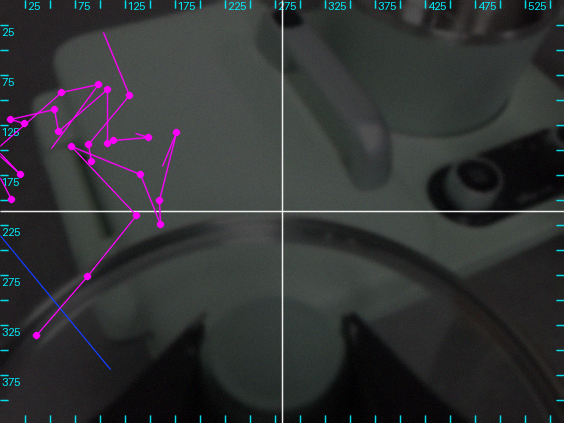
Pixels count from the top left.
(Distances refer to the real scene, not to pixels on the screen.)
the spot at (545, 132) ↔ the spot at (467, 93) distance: 8.2 cm.
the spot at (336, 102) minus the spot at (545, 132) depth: -8.7 cm.
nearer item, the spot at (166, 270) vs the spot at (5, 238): The spot at (166, 270).
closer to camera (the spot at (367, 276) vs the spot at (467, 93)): The spot at (367, 276).
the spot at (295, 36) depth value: 33.4 cm.
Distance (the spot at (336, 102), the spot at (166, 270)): 13.2 cm.
